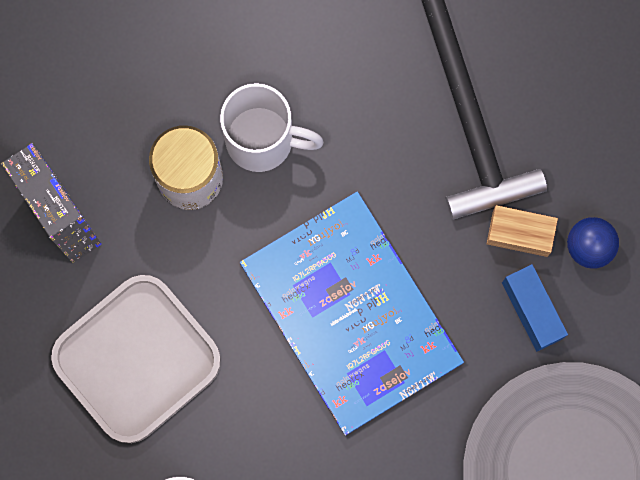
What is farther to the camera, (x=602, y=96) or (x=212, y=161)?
(x=602, y=96)

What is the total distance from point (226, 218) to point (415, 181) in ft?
0.711

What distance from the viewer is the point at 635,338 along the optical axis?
202.4 cm

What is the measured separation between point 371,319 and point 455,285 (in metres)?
0.104

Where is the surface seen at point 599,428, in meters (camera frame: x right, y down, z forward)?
(0.307, 0.207, 2.004)

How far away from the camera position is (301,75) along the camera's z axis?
2072mm

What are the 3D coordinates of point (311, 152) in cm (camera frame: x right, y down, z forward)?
(-1.0, -9.9, 205.7)

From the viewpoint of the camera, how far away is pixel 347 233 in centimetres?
202.6

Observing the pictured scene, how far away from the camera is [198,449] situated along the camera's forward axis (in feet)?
6.574

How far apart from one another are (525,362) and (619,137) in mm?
278

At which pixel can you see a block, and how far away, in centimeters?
(522, 231), 200.9 centimeters

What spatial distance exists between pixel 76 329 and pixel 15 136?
235 mm

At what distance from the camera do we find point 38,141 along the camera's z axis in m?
2.059

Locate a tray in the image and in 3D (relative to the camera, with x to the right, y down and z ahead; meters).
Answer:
(136, 359), at (-0.203, 0.132, 2.017)

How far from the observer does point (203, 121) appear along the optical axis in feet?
6.768

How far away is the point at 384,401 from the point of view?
1.996 metres

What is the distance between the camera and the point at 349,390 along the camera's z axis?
1998 millimetres
